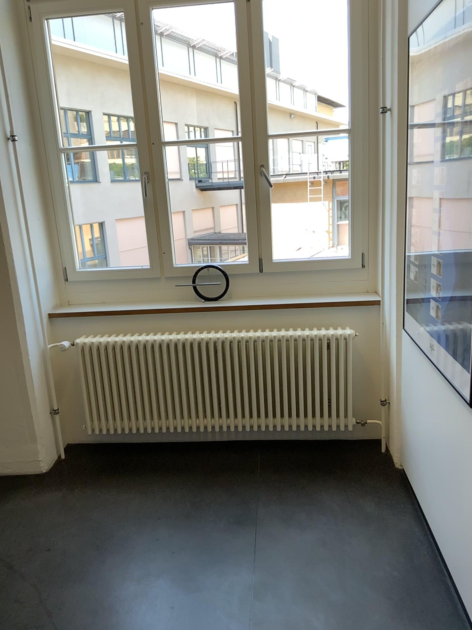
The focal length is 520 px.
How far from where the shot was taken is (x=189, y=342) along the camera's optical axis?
3.00 m

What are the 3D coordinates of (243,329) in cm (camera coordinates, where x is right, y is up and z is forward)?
(5, -13, 310)

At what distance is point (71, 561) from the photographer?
229 cm

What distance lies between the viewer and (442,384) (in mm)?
1993

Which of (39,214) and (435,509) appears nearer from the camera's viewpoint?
(435,509)

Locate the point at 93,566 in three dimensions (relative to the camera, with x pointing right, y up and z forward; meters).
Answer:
(-0.61, -1.11, 2.25)

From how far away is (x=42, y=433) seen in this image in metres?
3.02

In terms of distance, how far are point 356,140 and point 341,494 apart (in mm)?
1938

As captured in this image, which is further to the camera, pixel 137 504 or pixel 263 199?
pixel 263 199

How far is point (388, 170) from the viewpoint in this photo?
255 centimetres

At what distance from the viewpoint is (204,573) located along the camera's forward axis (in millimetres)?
2174

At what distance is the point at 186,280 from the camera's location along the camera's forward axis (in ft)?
10.7

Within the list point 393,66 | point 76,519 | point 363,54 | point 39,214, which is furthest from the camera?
point 39,214

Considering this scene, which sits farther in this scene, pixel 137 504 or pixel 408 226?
pixel 137 504

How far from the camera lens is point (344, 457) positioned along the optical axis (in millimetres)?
3004

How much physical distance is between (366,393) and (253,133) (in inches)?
65.5

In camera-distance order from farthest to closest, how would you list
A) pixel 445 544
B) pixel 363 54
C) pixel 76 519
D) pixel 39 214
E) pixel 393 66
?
pixel 39 214
pixel 363 54
pixel 76 519
pixel 393 66
pixel 445 544

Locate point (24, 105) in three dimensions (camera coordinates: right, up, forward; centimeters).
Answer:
(-116, 111, 288)

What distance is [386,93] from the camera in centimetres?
252

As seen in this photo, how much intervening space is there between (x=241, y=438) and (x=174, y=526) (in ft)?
2.81

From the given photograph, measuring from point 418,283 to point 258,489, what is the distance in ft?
4.44

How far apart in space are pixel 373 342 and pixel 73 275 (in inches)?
74.4

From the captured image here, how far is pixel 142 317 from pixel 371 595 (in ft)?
6.25
